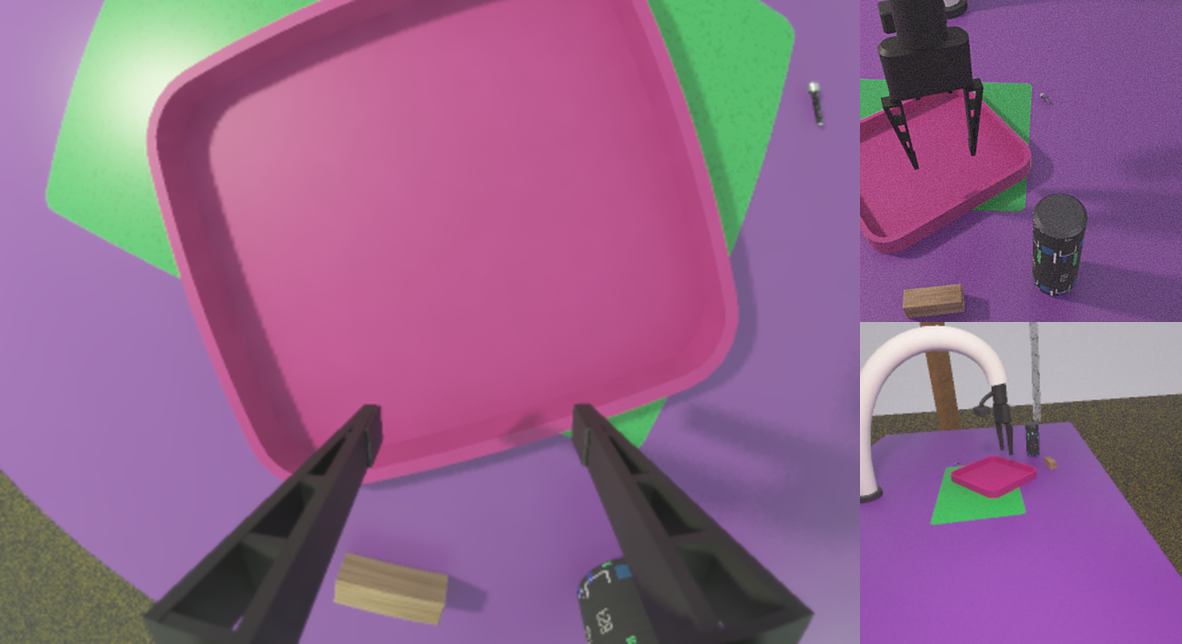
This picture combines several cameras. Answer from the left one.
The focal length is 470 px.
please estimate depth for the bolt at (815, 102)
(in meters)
Roughly 0.170 meters.
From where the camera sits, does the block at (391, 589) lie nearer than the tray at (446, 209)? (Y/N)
N.
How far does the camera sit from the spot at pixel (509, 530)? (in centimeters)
Roughly 25.3 centimeters.
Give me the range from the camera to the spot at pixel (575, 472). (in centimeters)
Roughly 23.9 centimeters.
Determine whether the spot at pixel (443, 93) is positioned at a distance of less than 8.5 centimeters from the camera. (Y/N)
N.
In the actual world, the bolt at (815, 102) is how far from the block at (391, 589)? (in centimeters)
Roughly 36.3 centimeters.
